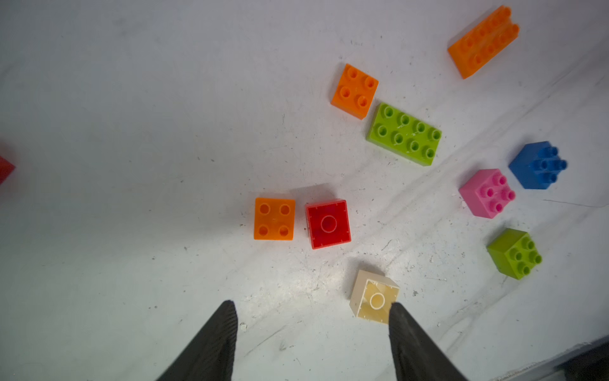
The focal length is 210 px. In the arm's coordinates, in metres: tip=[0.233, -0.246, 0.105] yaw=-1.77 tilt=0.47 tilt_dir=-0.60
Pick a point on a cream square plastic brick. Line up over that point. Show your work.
Cream square plastic brick: pixel (375, 289)
Spot straight below the gripper: (294, 249)
Offset right in the image: about 0.064 m
Offset up in the image: about -0.028 m
Image right, in the arm's axes = (cos(yaw), sin(yaw)) = (cos(-1.77), sin(-1.77)) = (-0.198, -0.980)
Image up, in the arm's axes = (-sin(yaw), cos(yaw)) = (0.980, -0.198)
Move = offset right * image right + offset up * image up = 0.064 * (-0.198, -0.980) + (-0.028) * (0.980, -0.198) = (-0.040, -0.057) m
Goal = tip + move = (0.233, -0.246) + (-0.040, -0.057) = (0.193, -0.303) m
Length of the move = sqrt((-0.040)^2 + (-0.057)^2) = 0.070 m
Already lined up (within 0.02 m)? 0.070 >= 0.02, so no
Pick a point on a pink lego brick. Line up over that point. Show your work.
Pink lego brick: pixel (487, 193)
Spot straight below the gripper: (294, 249)
Offset right in the image: about 0.168 m
Offset up in the image: about 0.044 m
Image right, in the arm's axes = (cos(yaw), sin(yaw)) = (cos(-1.77), sin(-1.77)) = (-0.198, -0.980)
Image up, in the arm's axes = (-sin(yaw), cos(yaw)) = (0.980, -0.198)
Move = offset right * image right + offset up * image up = 0.168 * (-0.198, -0.980) + 0.044 * (0.980, -0.198) = (0.010, -0.173) m
Goal = tip + move = (0.233, -0.246) + (0.010, -0.173) = (0.243, -0.419) m
Length of the move = sqrt(0.010^2 + (-0.173)^2) = 0.173 m
Already lined up (within 0.02 m)? 0.173 >= 0.02, so no
